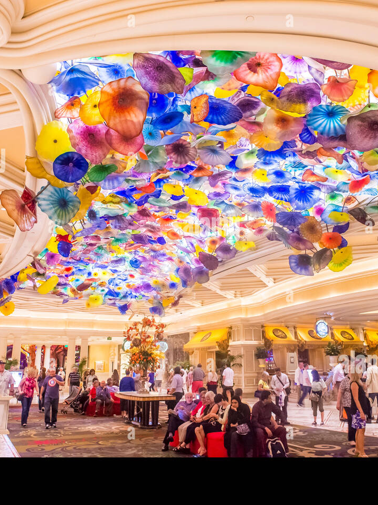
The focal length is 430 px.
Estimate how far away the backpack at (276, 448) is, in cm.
564.8
